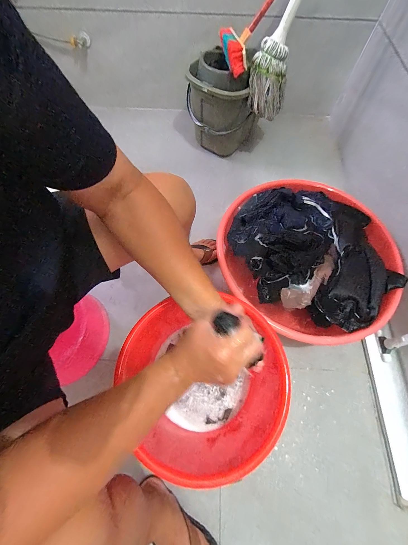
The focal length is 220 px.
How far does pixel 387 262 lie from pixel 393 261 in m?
0.019

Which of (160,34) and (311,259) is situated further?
(160,34)

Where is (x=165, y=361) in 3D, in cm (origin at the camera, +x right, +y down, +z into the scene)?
(-5.4, 12.4, 30.8)

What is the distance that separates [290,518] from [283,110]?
5.928 feet

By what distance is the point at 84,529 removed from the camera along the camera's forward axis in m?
0.257

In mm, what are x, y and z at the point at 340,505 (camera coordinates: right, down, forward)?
(369, 630, 599)

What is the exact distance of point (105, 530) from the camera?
26.8 cm

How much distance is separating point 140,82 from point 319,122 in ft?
3.288

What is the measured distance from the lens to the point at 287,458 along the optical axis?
0.646m

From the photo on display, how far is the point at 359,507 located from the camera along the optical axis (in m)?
0.594

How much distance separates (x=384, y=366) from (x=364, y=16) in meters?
1.337

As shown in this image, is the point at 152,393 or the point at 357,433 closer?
the point at 152,393

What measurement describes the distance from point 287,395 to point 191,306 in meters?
0.273

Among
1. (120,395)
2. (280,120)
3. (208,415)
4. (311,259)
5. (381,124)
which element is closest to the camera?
(120,395)

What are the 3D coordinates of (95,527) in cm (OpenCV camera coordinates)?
(-13.0, 30.4, 26.3)

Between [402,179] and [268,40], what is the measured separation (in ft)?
2.406

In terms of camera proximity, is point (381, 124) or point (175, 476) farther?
point (381, 124)

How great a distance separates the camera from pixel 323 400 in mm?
711

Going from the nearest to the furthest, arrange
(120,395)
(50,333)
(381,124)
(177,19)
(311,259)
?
(120,395), (50,333), (311,259), (177,19), (381,124)

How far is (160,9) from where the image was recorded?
0.916 metres

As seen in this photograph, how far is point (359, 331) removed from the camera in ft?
1.997

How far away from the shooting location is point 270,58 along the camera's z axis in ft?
2.561

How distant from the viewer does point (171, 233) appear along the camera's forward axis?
1.088 feet
